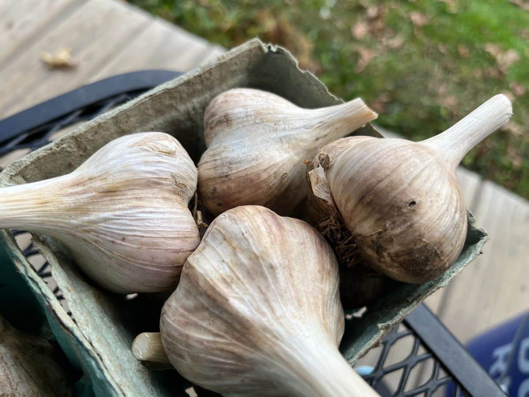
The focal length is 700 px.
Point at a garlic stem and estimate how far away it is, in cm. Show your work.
Pixel: (471, 129)
Edge pixels: (439, 151), (510, 101)
Size in the image = √((510 - 439)² + (151 - 101)²) = 87 px
Actual size ≈ 3.4 cm
Distance = focal length × actual size / size in the image = 700 × 3.4 / 87 = 27.4 cm
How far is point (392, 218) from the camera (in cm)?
24.7
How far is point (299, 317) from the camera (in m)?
0.239
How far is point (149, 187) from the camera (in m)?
0.265
